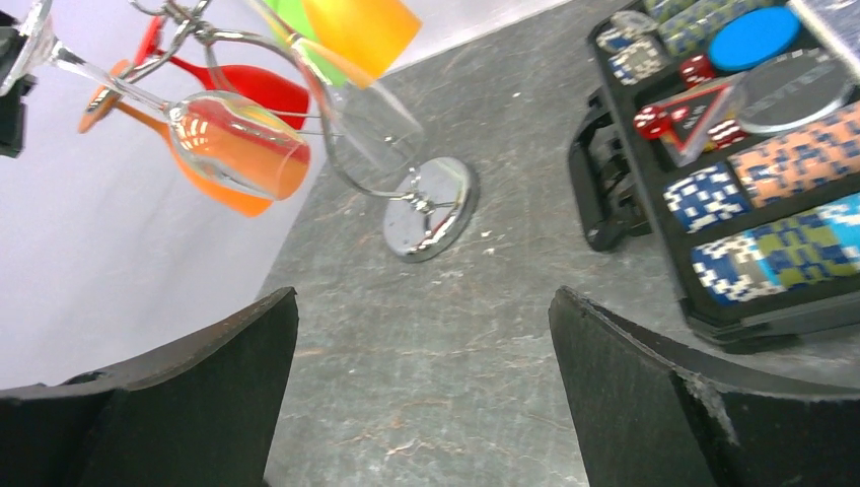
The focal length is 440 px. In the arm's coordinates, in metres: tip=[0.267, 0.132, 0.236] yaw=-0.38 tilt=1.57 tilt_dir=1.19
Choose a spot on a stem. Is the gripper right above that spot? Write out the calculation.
Stem: at (67, 61)
Where the gripper would land: (649, 436)
Error right in the image ~ -0.186 m
Error up in the image ~ 0.187 m
Image right, in the arm's axes = (cos(yaw), sin(yaw)) = (cos(-0.38), sin(-0.38)) = (0.929, -0.371)
Image up, in the arm's axes = (-sin(yaw), cos(yaw)) = (0.371, 0.929)
Move = error right * image right + error up * image up = -0.186 * (0.929, -0.371) + 0.187 * (0.371, 0.929) = (-0.103, 0.243) m
New position = tip + move = (0.267, 0.132) + (-0.103, 0.243) = (0.164, 0.375) m
Length of the move = sqrt((-0.103)**2 + 0.243**2) = 0.264 m
Lined up (within 0.02 m)? 0.264 >= 0.02, so no
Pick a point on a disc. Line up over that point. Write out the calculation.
Disc: at (422, 232)
Where the gripper would land: (649, 436)
Error right in the image ~ -0.180 m
Error up in the image ~ 0.262 m
Image right, in the arm's axes = (cos(yaw), sin(yaw)) = (cos(-0.38), sin(-0.38)) = (0.929, -0.371)
Image up, in the arm's axes = (-sin(yaw), cos(yaw)) = (0.371, 0.929)
Move = error right * image right + error up * image up = -0.180 * (0.929, -0.371) + 0.262 * (0.371, 0.929) = (-0.070, 0.310) m
New position = tip + move = (0.267, 0.132) + (-0.070, 0.310) = (0.197, 0.442) m
Length of the move = sqrt((-0.070)**2 + 0.310**2) = 0.318 m
Lined up to begin with (within 0.02 m)? 0.318 >= 0.02, so no
